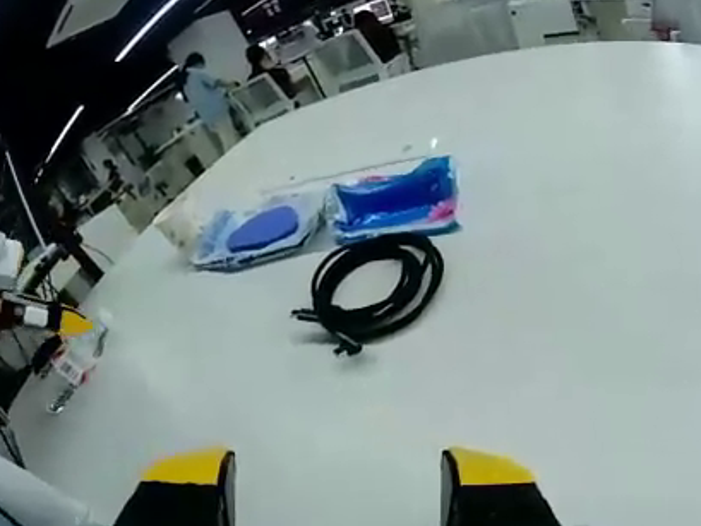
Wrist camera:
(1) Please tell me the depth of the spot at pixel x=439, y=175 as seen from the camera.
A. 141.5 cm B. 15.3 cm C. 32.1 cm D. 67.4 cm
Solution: C. 32.1 cm
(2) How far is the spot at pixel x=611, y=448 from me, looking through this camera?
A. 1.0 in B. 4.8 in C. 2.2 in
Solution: B. 4.8 in
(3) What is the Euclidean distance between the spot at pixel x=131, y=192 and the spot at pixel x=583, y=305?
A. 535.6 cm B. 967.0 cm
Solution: A. 535.6 cm
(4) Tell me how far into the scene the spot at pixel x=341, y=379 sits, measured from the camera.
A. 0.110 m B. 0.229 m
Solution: B. 0.229 m
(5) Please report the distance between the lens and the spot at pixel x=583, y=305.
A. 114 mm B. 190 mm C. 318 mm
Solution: B. 190 mm
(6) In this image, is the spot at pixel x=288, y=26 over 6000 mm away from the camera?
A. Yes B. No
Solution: B. No
